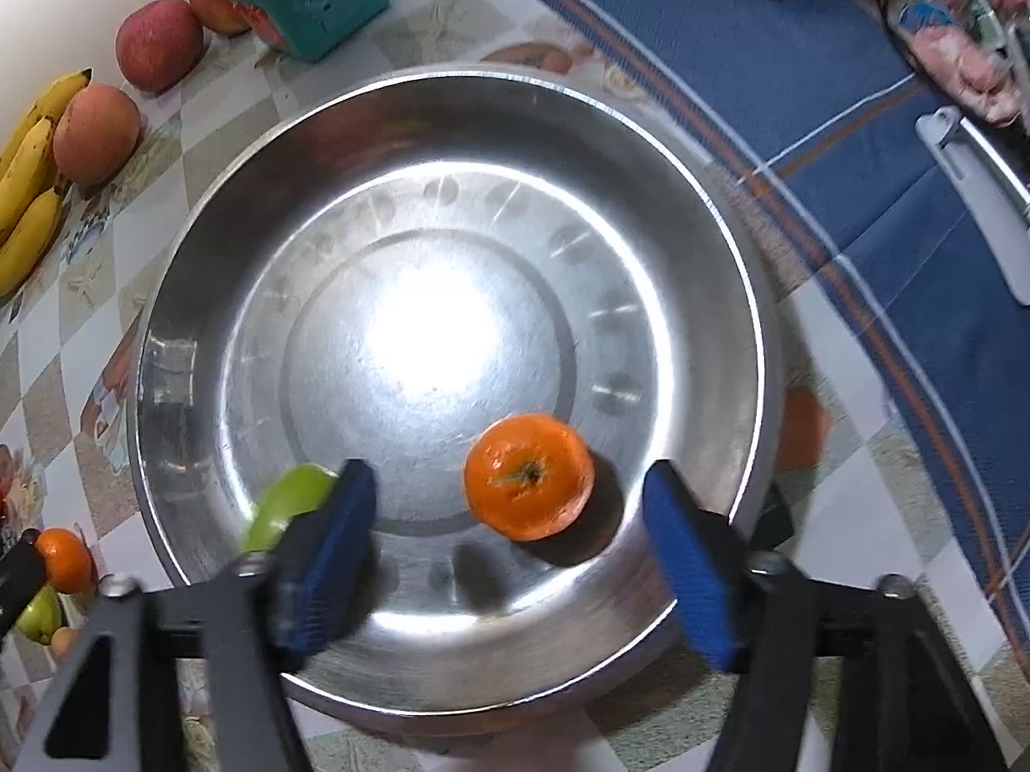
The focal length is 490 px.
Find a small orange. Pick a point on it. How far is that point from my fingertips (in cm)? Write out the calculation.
Where the fingertips would meet: at (508, 476), depth ≈ 12.9 cm
Small orange: at (527, 471), depth ≈ 12.7 cm
Ahead = object depth − fingertip depth = 12.7 − 12.9 = -0.2 cm
Right of the fingertips ≈ 0.5 cm
Down from the fingertips ≈ -0.2 cm
Distance = √(ahead² + right² + down²) = √((-0.2)² + 0.5² + (-0.2)²) = 0.6 cm
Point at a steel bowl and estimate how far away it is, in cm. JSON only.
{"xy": [452, 250], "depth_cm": 18.3}
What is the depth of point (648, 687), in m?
0.128
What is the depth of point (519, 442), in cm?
13.2
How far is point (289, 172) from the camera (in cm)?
18.9
